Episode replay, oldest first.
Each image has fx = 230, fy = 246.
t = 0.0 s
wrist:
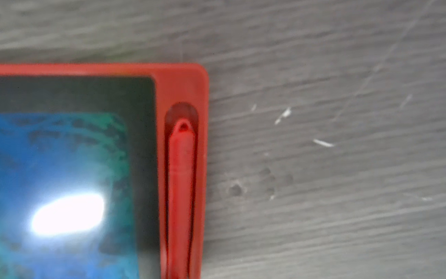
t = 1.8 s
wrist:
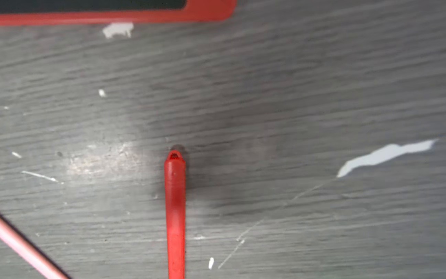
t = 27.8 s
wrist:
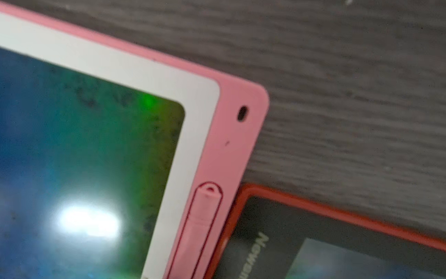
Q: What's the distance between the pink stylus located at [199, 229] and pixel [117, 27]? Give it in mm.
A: 66 mm
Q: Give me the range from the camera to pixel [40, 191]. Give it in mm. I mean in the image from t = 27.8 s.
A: 69 mm
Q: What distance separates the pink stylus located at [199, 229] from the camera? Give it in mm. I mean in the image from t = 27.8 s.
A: 79 mm
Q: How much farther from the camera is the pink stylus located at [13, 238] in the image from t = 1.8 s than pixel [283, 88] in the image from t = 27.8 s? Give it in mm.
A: 27 mm
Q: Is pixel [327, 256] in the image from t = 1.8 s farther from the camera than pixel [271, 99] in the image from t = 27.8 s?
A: Yes
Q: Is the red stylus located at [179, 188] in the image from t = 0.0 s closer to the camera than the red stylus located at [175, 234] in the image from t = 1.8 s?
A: Yes
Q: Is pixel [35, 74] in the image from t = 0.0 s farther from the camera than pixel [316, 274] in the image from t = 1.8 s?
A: No
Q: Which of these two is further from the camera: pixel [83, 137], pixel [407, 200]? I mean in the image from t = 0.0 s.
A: Pixel [407, 200]
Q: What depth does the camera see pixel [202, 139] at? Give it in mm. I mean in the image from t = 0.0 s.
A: 72 mm
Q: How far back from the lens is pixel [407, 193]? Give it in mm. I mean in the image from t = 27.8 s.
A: 93 mm
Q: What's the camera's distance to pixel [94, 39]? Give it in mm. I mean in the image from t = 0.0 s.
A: 60 mm
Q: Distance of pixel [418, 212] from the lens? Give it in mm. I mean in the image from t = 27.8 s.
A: 95 mm
